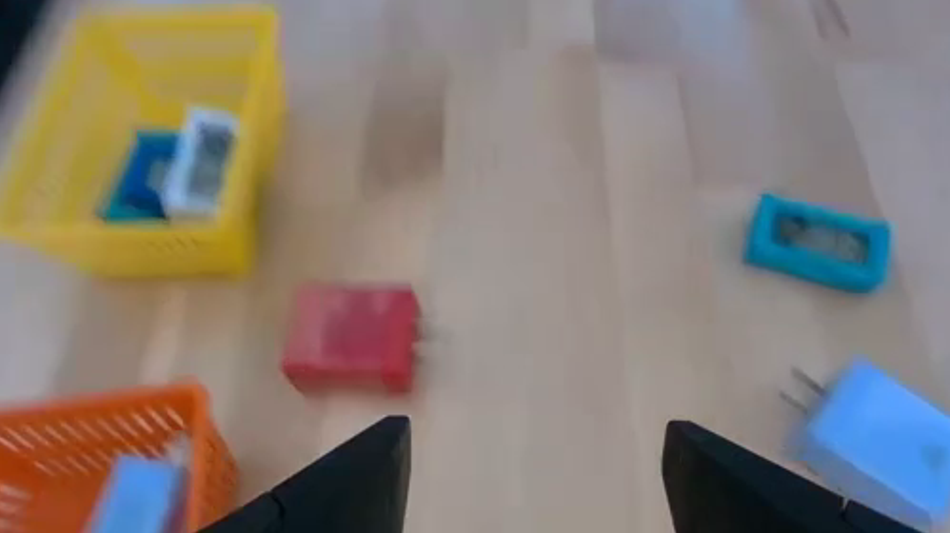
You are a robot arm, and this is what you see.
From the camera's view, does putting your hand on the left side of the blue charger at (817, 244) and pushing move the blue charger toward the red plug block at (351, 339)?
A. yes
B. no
B
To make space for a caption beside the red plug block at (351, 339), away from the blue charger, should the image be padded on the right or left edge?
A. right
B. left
B
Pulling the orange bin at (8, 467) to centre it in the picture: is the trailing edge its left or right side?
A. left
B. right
A
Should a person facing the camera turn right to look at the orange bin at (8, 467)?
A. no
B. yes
B
